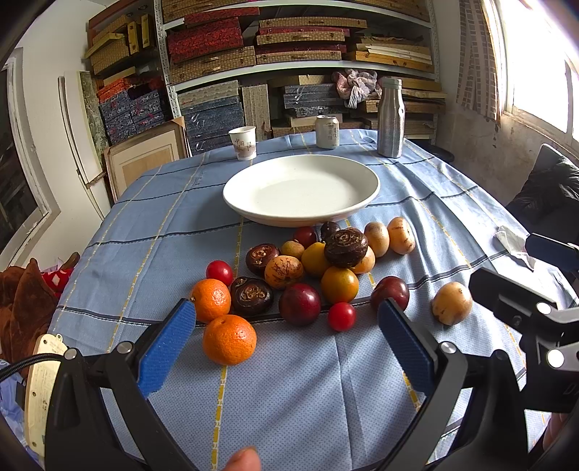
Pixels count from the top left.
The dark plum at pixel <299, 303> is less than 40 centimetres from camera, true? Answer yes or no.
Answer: yes
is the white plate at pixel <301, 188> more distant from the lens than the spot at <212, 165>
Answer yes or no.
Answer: no
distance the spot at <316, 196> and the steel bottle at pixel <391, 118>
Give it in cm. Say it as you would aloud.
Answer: thirty-two centimetres
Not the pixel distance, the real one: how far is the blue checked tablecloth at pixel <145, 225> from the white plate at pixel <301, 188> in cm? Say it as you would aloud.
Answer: thirty-one centimetres
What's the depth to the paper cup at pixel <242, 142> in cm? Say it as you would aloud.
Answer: fifty-four centimetres
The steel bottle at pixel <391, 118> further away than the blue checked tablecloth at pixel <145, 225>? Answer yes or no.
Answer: yes
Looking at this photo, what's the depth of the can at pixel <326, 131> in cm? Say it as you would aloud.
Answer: fifty-four centimetres
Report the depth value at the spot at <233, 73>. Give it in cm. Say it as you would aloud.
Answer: one hundred four centimetres
